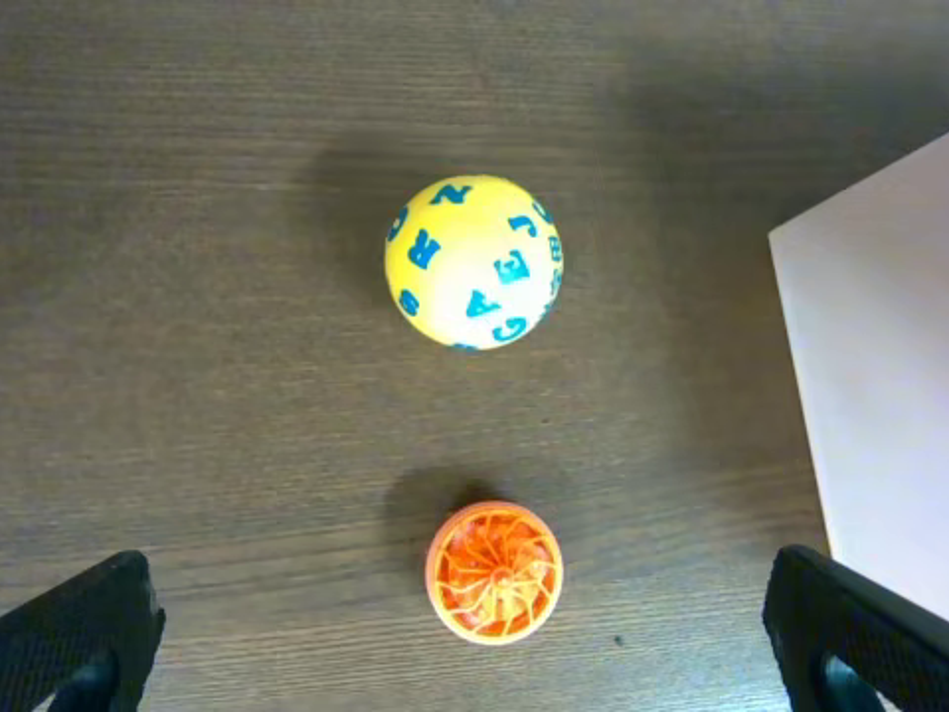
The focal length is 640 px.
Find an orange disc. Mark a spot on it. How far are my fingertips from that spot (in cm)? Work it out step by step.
Where the fingertips would meet: pixel (463, 585), depth ≈ 9.5 cm
Orange disc: pixel (495, 560), depth ≈ 23.7 cm
Forward = object depth - fingertip depth = 23.7 - 9.5 = 14.2 cm
Right of the fingertips ≈ 1.0 cm
Down from the fingertips ≈ 4.1 cm
Distance = √(forward² + right² + down²) = √(14.2² + 1.0² + 4.1²) = 14.8 cm
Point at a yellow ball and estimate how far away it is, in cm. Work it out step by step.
Position in the image: (473, 236)
Edge pixels: (386, 263), (562, 263)
Size in pixels = 562 - 386 = 176 px
Actual size ≈ 6.3 cm
Distance = focal length × actual size / size in pixels = 640 × 6.3 / 176 = 22.9 cm
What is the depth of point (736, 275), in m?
0.30
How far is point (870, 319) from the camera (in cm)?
24.8
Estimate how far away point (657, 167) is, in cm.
30.0
